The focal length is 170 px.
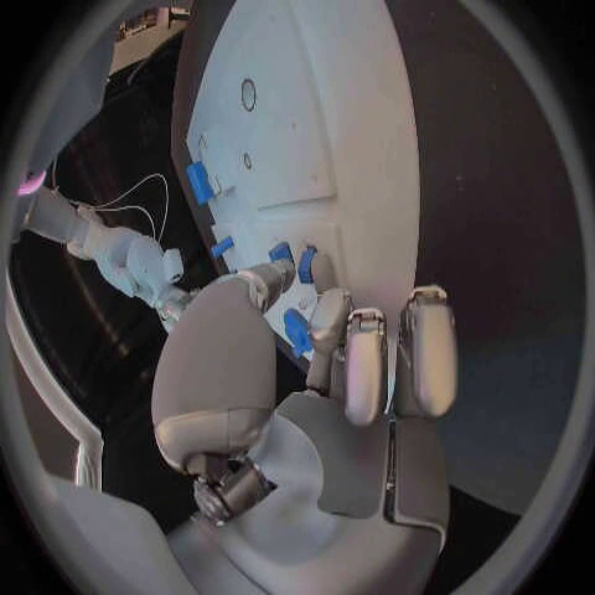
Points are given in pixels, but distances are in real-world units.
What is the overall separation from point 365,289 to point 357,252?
0.96 inches

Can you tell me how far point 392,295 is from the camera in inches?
4.13

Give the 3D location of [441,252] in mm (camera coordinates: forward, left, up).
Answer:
(69, -75, 19)

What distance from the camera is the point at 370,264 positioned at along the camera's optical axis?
0.353ft

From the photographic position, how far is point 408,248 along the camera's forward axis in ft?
0.27

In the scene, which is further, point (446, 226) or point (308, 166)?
point (308, 166)

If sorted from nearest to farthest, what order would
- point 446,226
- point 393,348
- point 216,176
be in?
point 446,226 → point 393,348 → point 216,176

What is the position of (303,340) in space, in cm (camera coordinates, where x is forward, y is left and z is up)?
(23.3, -0.5, -4.8)

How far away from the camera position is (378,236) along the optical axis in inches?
3.65

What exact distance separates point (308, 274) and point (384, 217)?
0.06m

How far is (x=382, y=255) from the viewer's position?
9.7 cm

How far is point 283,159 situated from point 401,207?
0.276ft

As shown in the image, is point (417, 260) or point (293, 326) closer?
point (417, 260)

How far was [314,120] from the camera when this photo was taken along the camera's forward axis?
0.252 ft

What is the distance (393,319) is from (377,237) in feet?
0.17

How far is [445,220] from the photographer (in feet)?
0.20

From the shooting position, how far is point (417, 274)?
8.5 centimetres

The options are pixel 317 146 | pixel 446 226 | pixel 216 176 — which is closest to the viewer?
pixel 446 226

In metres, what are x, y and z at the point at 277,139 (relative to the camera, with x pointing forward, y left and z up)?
(0.100, 0.016, 0.090)

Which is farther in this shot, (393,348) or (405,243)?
(393,348)

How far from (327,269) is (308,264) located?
0.01 meters

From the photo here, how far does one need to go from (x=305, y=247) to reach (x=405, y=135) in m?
0.10

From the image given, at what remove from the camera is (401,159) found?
0.203 feet
